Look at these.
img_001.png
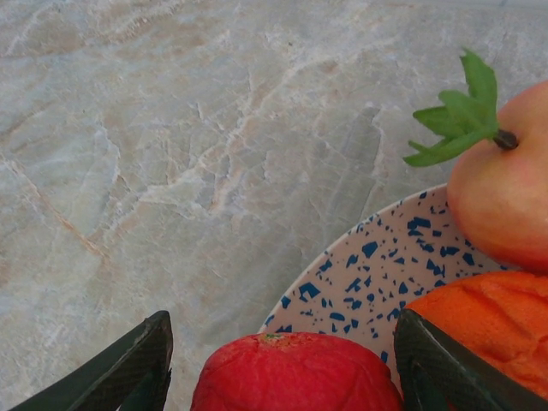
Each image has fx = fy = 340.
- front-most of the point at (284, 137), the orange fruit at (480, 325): The orange fruit at (480, 325).
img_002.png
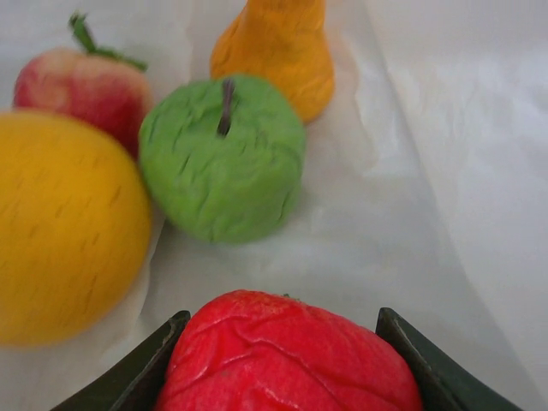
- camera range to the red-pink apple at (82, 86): 14.9 cm.
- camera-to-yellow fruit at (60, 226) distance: 9.6 cm.
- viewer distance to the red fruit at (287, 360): 6.5 cm.
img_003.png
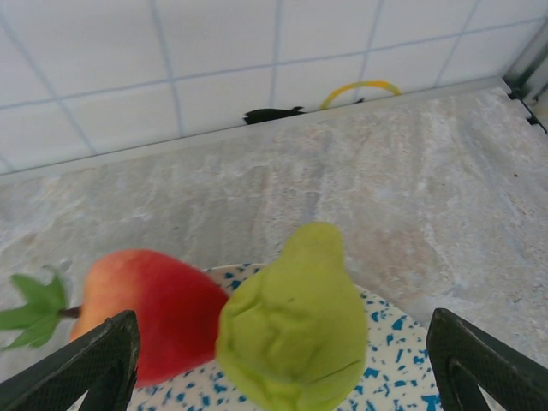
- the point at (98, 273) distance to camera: 13.3 cm.
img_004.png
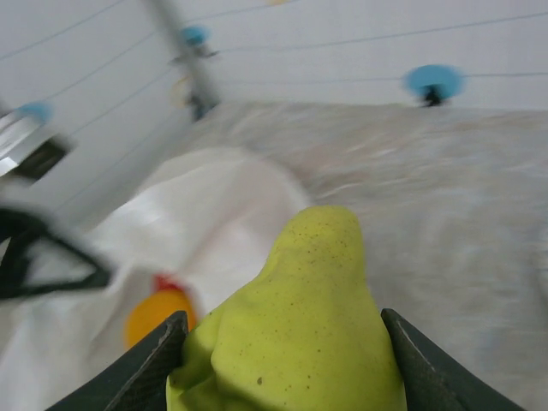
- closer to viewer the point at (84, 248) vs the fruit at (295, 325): The fruit at (295, 325).
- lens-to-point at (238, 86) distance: 81.1 cm.
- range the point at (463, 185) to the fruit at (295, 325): 39.6 cm.
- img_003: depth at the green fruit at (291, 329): 12.0 cm.
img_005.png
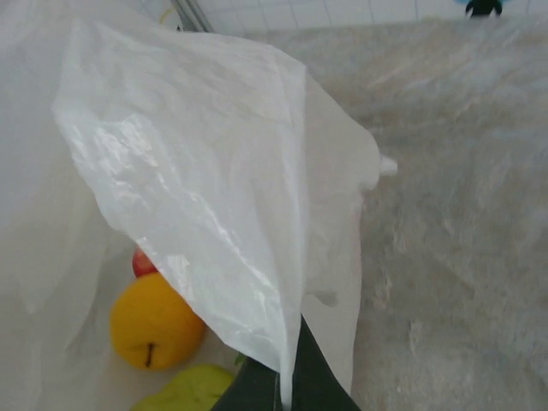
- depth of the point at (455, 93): 34.8 cm.
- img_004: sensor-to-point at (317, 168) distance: 52.3 cm.
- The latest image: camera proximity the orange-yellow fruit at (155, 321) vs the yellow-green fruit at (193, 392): The yellow-green fruit.
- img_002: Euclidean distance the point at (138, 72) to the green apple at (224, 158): 9.3 cm.
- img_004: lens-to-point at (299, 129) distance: 62.7 cm.
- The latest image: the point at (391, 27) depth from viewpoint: 46.7 cm.
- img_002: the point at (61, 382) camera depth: 12.2 cm.
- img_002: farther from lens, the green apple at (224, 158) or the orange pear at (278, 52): The orange pear.
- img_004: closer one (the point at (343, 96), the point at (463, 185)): The point at (463, 185).
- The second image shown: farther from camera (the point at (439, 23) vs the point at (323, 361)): The point at (439, 23).
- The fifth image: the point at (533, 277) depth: 22.5 cm.
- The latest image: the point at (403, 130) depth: 34.8 cm.
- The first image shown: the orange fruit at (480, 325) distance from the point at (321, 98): 11.8 cm.
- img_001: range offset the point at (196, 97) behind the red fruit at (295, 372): 9.5 cm.
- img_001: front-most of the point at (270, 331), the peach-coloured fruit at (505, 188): The peach-coloured fruit at (505, 188).
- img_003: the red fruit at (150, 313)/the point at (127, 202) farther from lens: The point at (127, 202).
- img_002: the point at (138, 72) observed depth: 17.4 cm.
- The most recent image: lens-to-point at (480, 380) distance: 20.6 cm.
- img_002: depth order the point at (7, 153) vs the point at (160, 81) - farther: The point at (160, 81).
